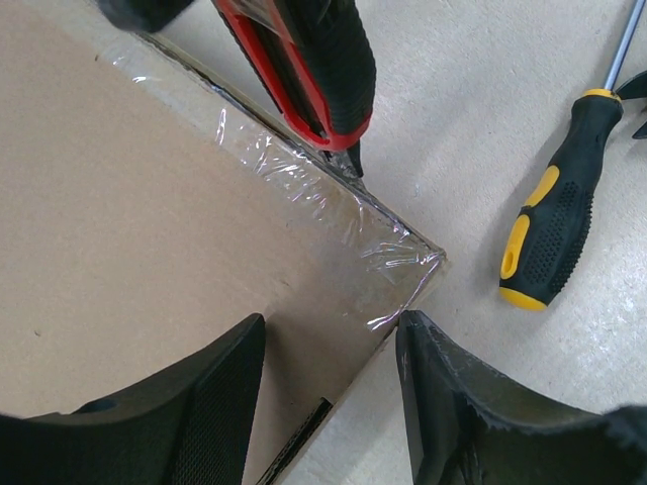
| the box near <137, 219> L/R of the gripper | left |
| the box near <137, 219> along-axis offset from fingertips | 3 cm |
